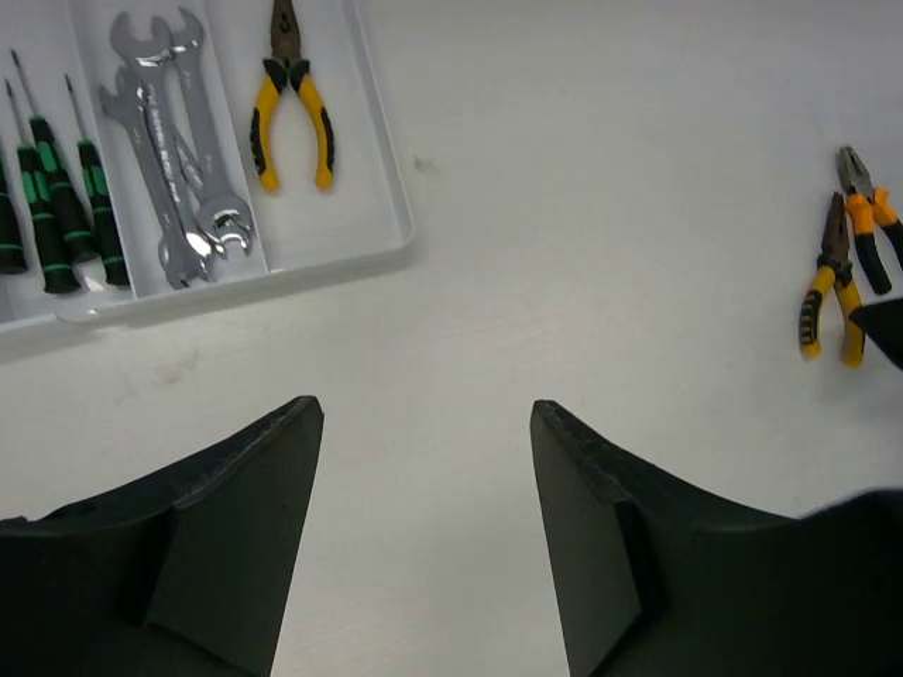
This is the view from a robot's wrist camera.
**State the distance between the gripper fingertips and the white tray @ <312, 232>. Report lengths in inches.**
10.9 in

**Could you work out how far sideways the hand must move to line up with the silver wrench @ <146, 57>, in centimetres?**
Left: 20.2 cm

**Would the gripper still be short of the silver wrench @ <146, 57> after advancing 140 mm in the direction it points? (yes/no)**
Yes

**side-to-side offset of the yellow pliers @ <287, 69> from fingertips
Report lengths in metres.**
Left: 0.110 m

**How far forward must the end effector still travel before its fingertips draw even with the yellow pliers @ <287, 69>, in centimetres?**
32.0 cm

